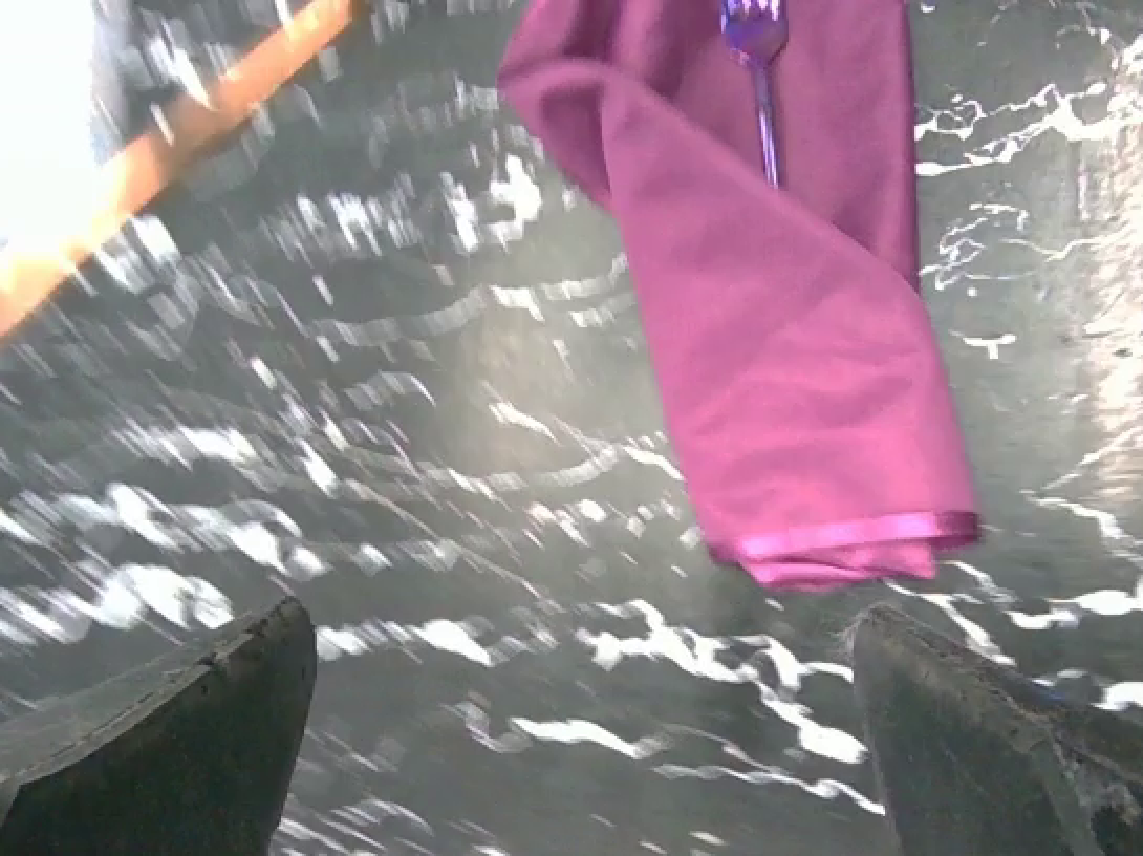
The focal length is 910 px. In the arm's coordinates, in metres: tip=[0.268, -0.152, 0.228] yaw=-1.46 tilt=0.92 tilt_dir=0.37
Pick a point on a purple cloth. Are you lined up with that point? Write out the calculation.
Purple cloth: at (800, 372)
Going straight down, the gripper lands at: (752, 560)
Error right in the picture ≈ 0.016 m
Error up in the picture ≈ 0.068 m
Picture right, in the arm's axes = (cos(yaw), sin(yaw)) = (cos(-1.46), sin(-1.46)) = (0.111, -0.994)
Picture up, in the arm's axes = (-sin(yaw), cos(yaw)) = (0.994, 0.111)
Move = error right × picture right + error up × picture up = 0.016 × (0.111, -0.994) + 0.068 × (0.994, 0.111) = (0.069, -0.008) m
Target = tip + move = (0.268, -0.152) + (0.069, -0.008) = (0.337, -0.160) m
Distance to move = √(0.069² + (-0.008)²) = 0.069 m
Lined up (within 0.02 m)? 0.069 ≥ 0.02, so no
